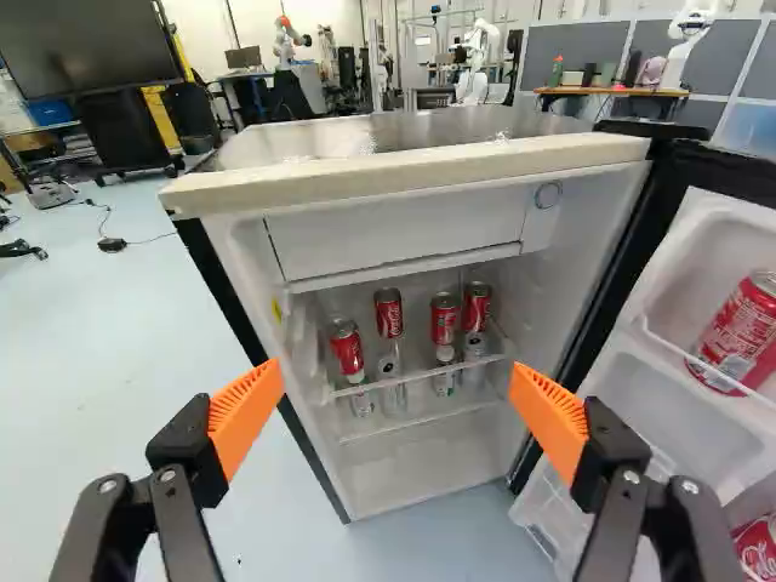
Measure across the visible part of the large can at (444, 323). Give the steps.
Real size ≈ 11.0 cm
Opposite edges: (444, 292), (444, 344)
Size in the image = 344 - 292 = 52 px
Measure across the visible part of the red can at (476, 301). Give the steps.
Real size ≈ 10.7 cm
Opposite edges: (474, 331), (479, 281)
Size in the image = √((479 - 474)² + (331 - 281)²) = 50 px
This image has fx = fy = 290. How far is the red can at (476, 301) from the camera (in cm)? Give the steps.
Distance from the camera = focal length × real size / size in the image = 290 × 10.7 / 50 = 62.1 cm
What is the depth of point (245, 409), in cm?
13.7
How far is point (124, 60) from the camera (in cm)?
250.9
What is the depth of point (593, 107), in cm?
266.6
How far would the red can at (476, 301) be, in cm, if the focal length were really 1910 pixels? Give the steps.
Distance from the camera = focal length × real size / size in the image = 1910 × 10.7 / 50 = 408.7 cm
